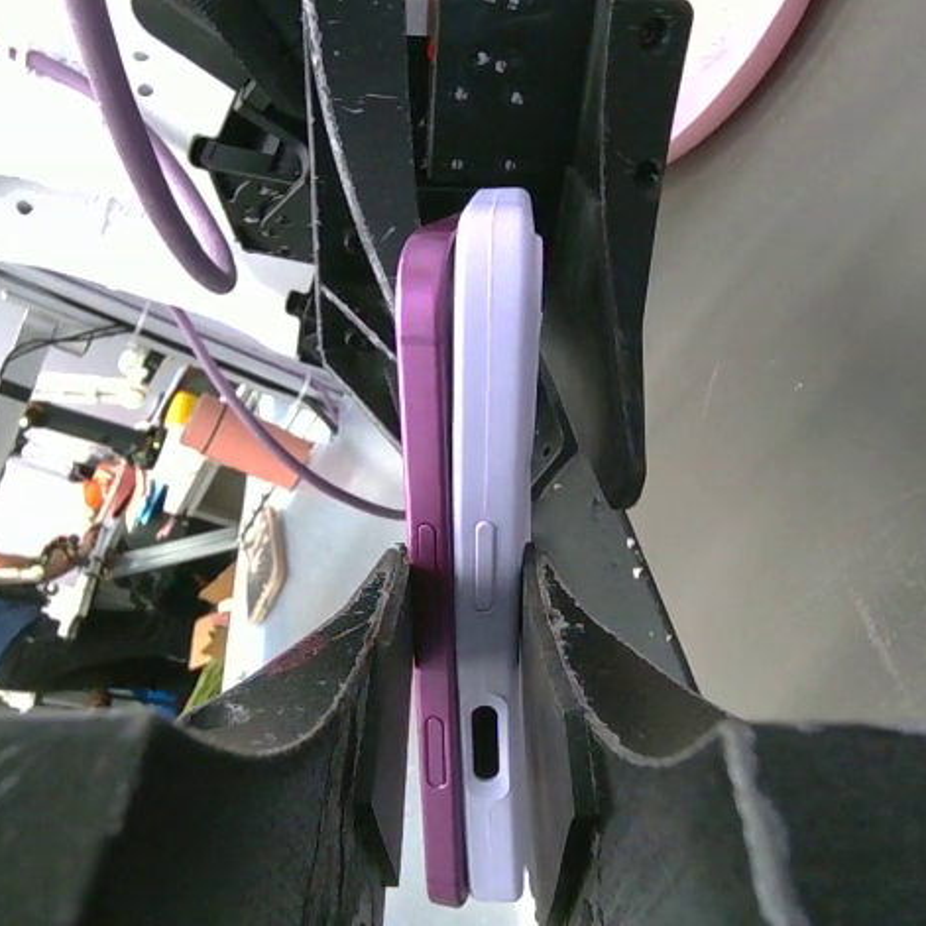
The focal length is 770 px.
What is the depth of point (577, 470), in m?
0.421
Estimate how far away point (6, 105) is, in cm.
31.6
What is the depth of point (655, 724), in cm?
7.1
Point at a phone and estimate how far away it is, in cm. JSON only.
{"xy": [498, 258], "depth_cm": 11.6}
